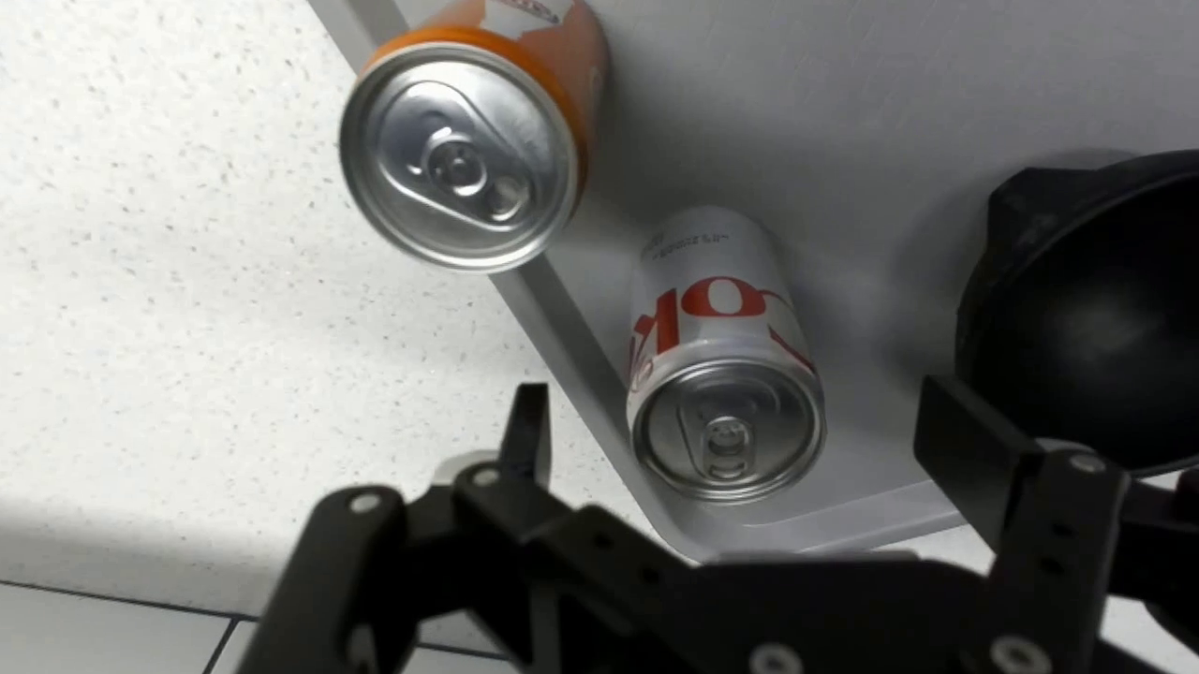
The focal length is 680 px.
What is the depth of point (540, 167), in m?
0.153
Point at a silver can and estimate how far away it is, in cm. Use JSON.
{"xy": [726, 396], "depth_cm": 18.9}
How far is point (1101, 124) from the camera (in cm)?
24.2
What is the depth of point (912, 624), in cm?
8.1
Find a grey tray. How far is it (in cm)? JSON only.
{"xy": [835, 115], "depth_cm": 24.5}
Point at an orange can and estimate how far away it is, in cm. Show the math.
Position in the image: (468, 123)
Edges: (347, 105), (591, 147)
Apparent span = √((591 - 347)² + (147 - 105)²) = 248 px
Actual span ≈ 5.4 cm
Depth = focal length · actual span / apparent span = 680 · 5.4 / 248 = 14.8 cm
